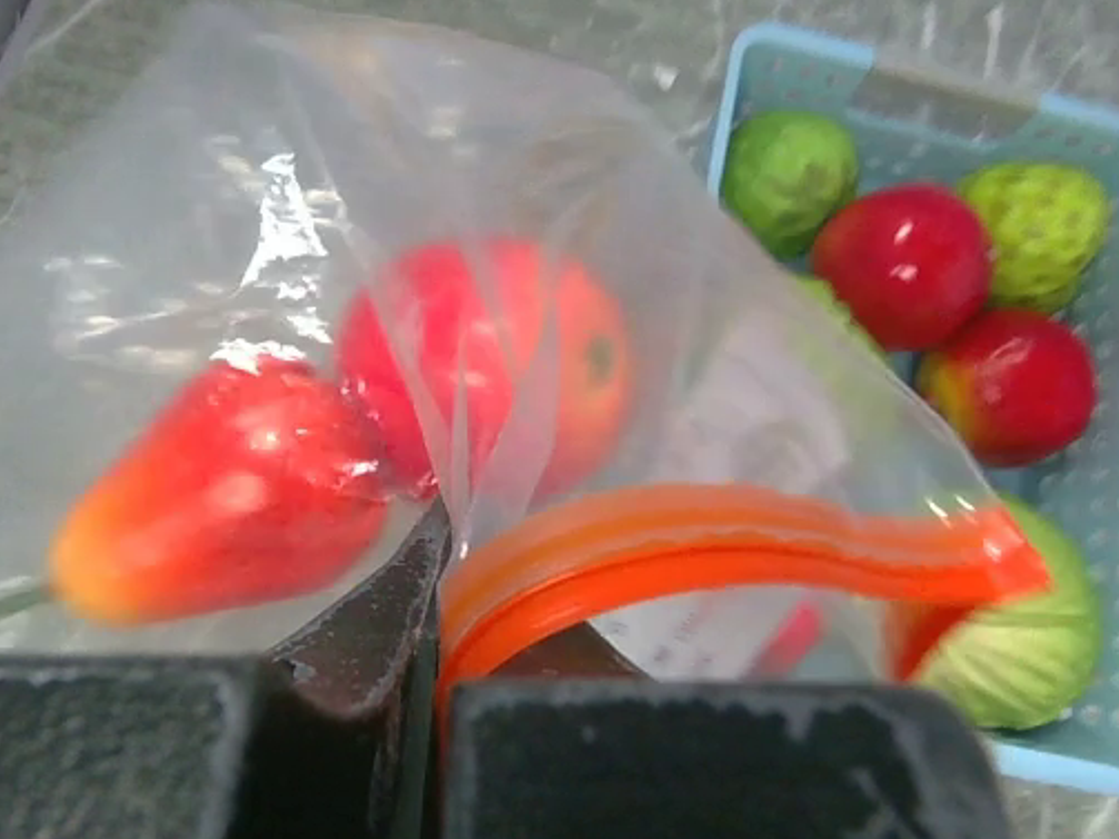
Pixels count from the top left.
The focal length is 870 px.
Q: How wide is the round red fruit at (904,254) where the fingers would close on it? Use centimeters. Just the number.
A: 6.7
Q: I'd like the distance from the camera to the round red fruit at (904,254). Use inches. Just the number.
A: 14.4
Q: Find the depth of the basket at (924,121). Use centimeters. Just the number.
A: 41.5
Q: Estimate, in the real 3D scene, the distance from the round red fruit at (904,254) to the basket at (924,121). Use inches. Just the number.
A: 3.7
